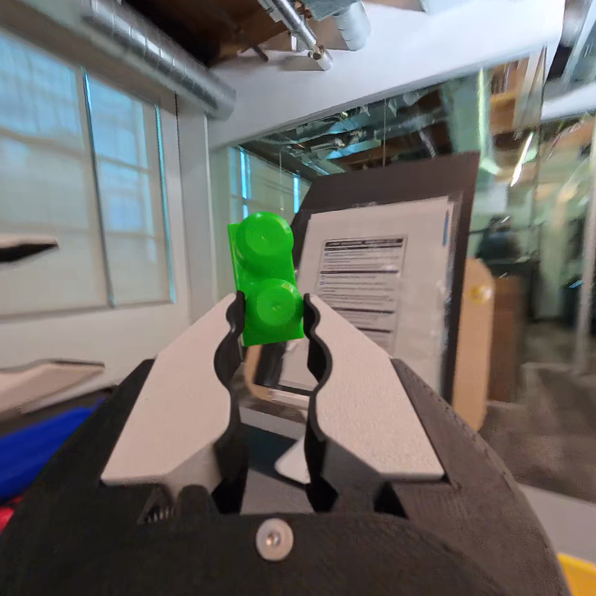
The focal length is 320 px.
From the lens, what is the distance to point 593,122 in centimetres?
325.6

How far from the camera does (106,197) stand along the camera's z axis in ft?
9.599

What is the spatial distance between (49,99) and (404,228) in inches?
131.54

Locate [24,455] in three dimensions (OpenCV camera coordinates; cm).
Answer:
(-40.5, 23.5, 42.0)

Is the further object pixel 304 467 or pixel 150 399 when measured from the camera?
pixel 304 467

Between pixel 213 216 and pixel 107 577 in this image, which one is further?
pixel 213 216

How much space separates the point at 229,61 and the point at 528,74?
8.514 feet

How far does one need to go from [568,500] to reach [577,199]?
520.9 centimetres

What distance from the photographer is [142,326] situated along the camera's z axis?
10.324ft

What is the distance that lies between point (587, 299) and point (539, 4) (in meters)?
2.371

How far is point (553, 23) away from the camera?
6.976 ft

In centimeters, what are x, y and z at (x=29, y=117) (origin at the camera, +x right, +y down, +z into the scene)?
(-209.2, -137.4, 241.1)

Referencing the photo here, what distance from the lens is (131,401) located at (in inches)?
2.96

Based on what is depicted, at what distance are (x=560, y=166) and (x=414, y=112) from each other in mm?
2003

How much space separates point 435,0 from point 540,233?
12.895ft

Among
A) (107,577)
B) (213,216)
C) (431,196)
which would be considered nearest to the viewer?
(107,577)

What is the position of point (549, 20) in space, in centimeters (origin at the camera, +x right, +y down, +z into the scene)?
(149.2, -164.4, 213.8)

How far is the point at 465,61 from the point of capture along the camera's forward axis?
235.1 centimetres

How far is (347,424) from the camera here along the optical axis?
2.84 inches

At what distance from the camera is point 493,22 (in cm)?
226.7

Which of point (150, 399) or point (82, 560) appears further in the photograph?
point (150, 399)

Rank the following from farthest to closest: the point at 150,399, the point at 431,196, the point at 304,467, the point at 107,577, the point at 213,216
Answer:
1. the point at 213,216
2. the point at 304,467
3. the point at 431,196
4. the point at 150,399
5. the point at 107,577

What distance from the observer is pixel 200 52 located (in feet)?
11.078
